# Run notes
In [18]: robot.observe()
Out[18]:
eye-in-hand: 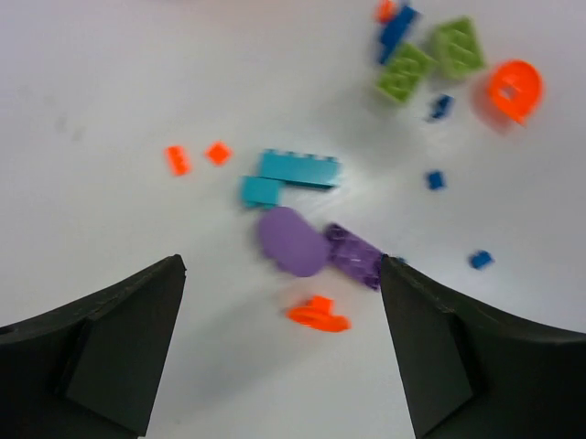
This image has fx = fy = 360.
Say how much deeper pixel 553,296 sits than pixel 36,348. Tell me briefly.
Approximately 25.9 cm.

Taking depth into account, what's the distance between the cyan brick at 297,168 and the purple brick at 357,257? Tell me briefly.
It's about 8.7 cm.

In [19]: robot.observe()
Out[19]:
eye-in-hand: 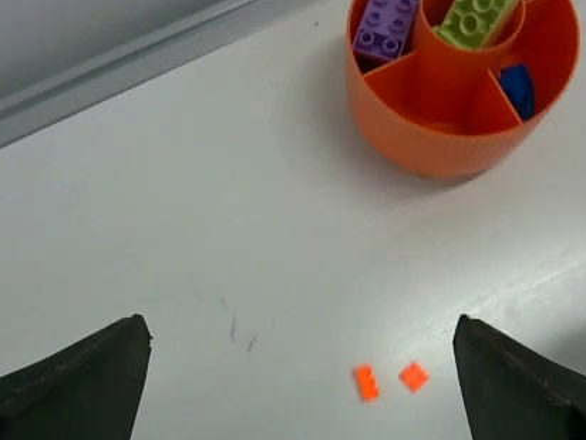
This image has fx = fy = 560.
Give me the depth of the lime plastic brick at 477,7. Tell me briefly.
It's roughly 34.4 cm from the lens.

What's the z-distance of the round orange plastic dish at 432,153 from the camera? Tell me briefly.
About 36.6 cm from the camera.

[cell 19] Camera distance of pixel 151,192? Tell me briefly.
It's about 44.2 cm away.

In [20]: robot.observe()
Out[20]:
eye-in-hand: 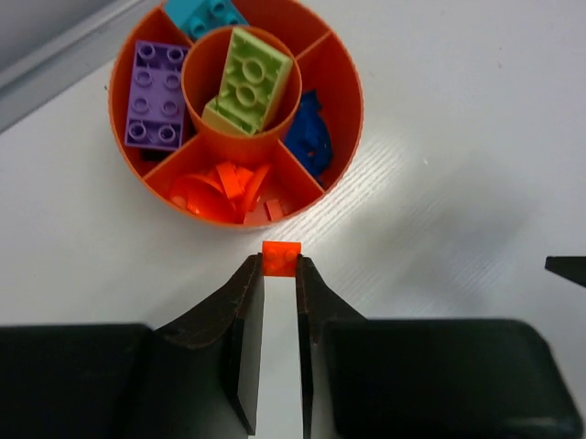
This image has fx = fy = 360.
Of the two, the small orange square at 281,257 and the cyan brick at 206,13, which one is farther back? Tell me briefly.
My answer is the cyan brick.

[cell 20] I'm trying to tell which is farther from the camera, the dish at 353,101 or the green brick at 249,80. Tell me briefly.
It's the dish.

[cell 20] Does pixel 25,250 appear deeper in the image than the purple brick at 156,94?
Yep

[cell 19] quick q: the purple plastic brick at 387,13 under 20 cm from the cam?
Nope

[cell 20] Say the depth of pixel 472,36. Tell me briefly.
Pixel 472,36 sits about 34.9 cm away.

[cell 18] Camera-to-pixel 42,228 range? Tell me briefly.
Pixel 42,228 sits about 30.2 cm away.

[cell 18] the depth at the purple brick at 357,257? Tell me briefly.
The camera is 29.6 cm from the purple brick at 357,257.

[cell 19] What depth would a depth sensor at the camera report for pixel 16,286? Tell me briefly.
42.8 cm.

